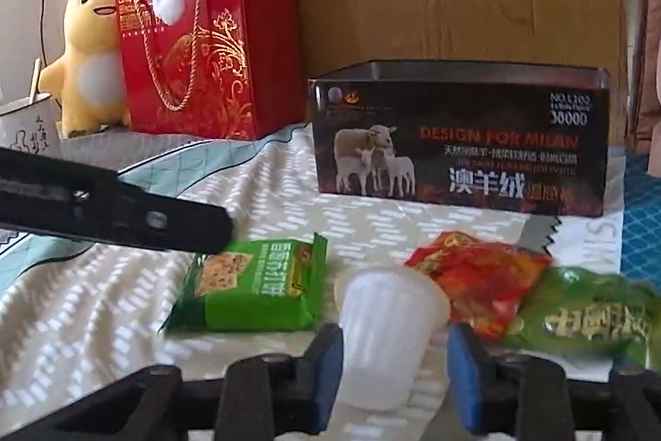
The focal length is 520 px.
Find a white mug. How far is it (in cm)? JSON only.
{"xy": [20, 125], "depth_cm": 41.8}
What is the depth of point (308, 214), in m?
0.34
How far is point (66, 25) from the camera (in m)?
0.55
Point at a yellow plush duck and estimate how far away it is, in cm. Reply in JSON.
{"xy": [86, 51], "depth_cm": 55.9}
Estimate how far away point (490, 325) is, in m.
0.21
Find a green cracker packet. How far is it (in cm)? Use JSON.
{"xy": [250, 292], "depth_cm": 22.9}
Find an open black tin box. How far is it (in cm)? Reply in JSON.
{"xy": [462, 142], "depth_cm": 32.6}
